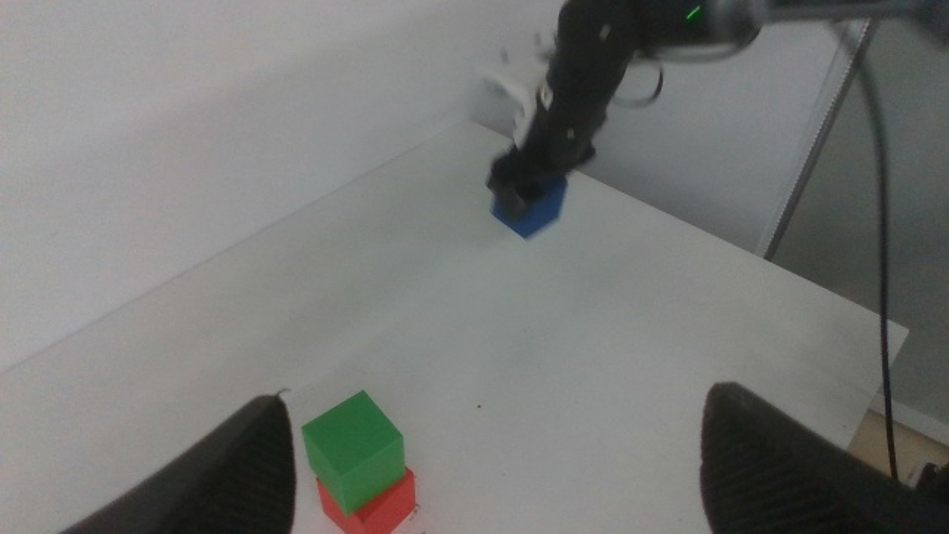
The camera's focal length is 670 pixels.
Query: What depth would a depth sensor at the camera report for the green cube at (350, 436)?
Result: The green cube at (350, 436) sits about 449 mm away.
Query: Across, is the green cube at (350, 436) bigger than 46 mm?
Result: yep
